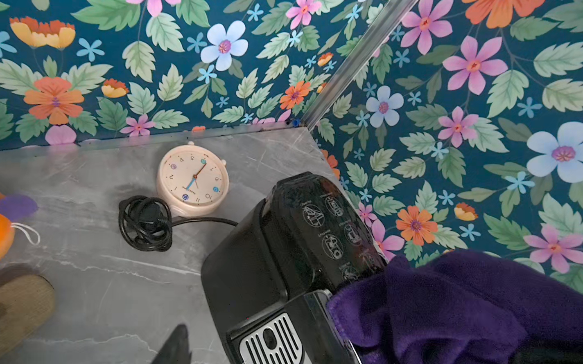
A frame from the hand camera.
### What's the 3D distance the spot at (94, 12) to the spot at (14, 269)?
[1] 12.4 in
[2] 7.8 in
1

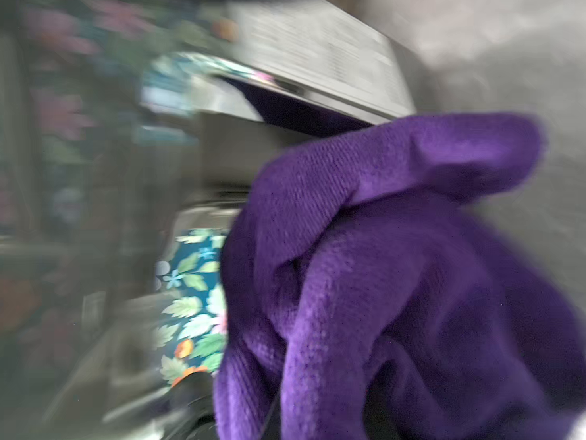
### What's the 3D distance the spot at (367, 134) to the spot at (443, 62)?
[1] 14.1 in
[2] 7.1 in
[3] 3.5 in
2

